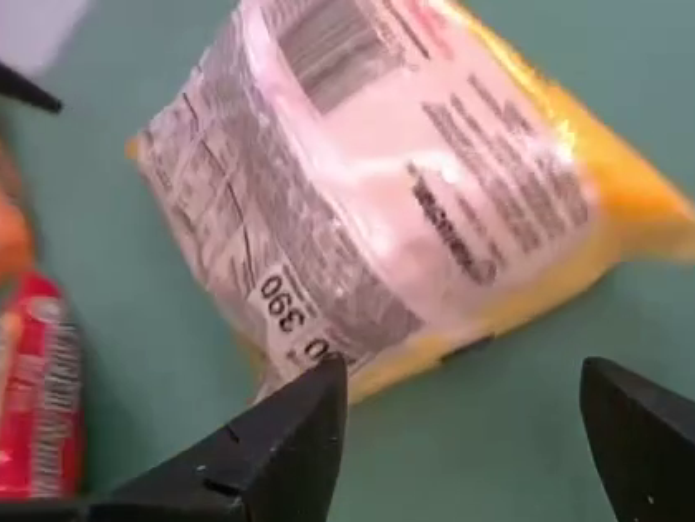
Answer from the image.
Prompt: Along the hand's own axes, what displacement gets it to the packet at [401, 193]? Use a full sentence.
Response: In the end effector's own frame, reaching the packet at [401, 193] takes a move of 1.5 centimetres left, 3.8 centimetres up and 0.8 centimetres forward.

